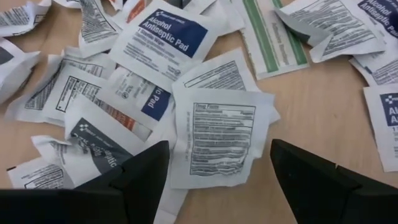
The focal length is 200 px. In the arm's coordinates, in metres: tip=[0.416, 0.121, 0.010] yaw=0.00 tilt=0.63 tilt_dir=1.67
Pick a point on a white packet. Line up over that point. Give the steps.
White packet: at (221, 138)
Spot straight below the gripper: (219, 147)
Offset right in the image ≈ 0.001 m
Offset up in the image ≈ 0.005 m
Image right, in the arm's axes = (cos(yaw), sin(yaw)) = (cos(0.00), sin(0.00)) = (1.000, 0.000)
Image up, in the arm's axes = (-sin(yaw), cos(yaw)) = (0.000, 1.000)
Move = offset right · image right + offset up · image up = 0.001 · (1.000, 0.000) + 0.005 · (0.000, 1.000) = (0.001, 0.005) m
Goal = tip + move = (0.416, 0.121) + (0.001, 0.005) = (0.417, 0.126) m
Distance to move = √(0.001² + 0.005²) = 0.005 m
Already lined up (within 0.02 m)? 0.005 < 0.02, so yes
